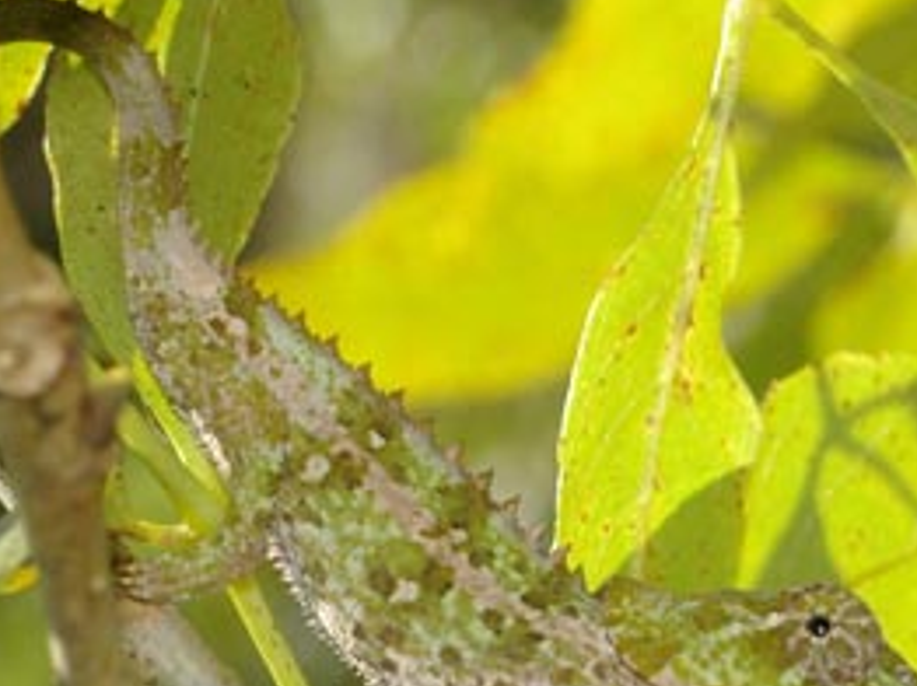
depth of the yellowing leaf at pixel (659, 390) = 47.2cm
width across the yellowing leaf at pixel (659, 390) = 2.1cm
depth at the tree branch at pixel (22, 421) = 33.5cm
